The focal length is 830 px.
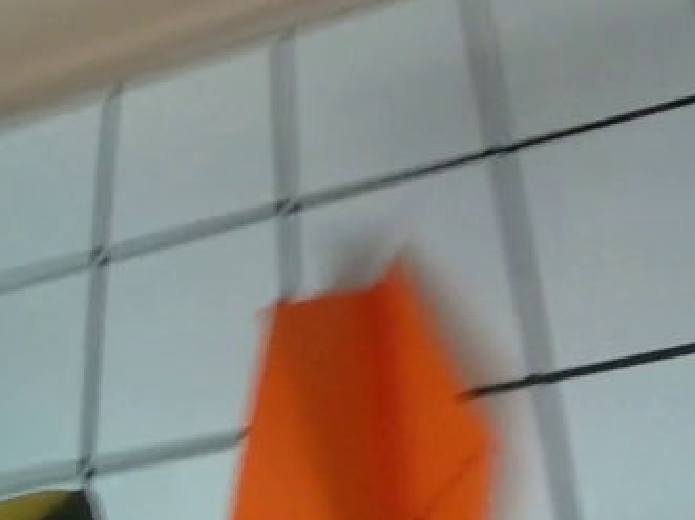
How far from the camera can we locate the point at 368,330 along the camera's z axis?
1.084 feet

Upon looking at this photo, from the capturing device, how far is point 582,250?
12.51 inches

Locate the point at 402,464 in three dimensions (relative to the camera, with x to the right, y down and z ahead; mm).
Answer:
(20, 75, 307)

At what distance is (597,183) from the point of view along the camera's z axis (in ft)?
1.069

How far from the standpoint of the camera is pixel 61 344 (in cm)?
40.2

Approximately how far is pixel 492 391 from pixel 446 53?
16.0 centimetres

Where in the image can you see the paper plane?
[366,489]

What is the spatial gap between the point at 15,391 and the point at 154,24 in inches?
7.77

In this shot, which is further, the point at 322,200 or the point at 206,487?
the point at 322,200

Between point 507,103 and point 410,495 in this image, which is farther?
point 507,103

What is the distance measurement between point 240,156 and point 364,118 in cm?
6.4

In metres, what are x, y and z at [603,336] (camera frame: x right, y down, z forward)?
(0.095, 0.028, 0.302)

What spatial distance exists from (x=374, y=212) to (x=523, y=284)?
7.6 centimetres

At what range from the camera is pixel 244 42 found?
0.431 metres

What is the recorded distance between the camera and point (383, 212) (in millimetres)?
360

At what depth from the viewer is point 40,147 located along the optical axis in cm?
46.1

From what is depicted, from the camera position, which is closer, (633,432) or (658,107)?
(633,432)

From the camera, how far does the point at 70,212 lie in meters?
0.433
